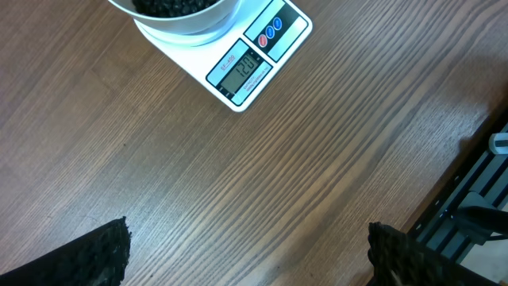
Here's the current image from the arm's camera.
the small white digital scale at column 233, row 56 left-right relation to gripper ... Left.
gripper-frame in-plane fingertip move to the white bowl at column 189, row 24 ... Left: 6 centimetres, up: 7 centimetres.
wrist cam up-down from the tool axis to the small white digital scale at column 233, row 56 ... Up: 3 centimetres.
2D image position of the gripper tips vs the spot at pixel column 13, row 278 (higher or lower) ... Higher.
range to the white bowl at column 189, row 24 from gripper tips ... 23 centimetres.
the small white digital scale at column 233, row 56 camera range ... 32 centimetres.
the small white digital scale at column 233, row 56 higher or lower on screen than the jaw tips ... Higher.
